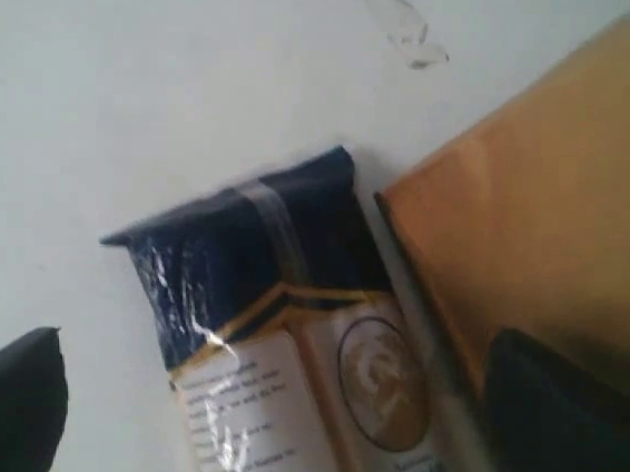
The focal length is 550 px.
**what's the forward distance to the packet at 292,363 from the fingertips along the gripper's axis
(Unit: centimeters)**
Ignoring sideways offset, the packet at 292,363 is ahead of the fingertips along the gripper's pointing direction by 4.3 centimeters.

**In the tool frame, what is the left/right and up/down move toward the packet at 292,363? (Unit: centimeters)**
To line the gripper up with the packet at 292,363 in its own frame, it should move 0.5 centimeters right and 2.9 centimeters down.

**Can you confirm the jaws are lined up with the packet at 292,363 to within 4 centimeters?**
Yes

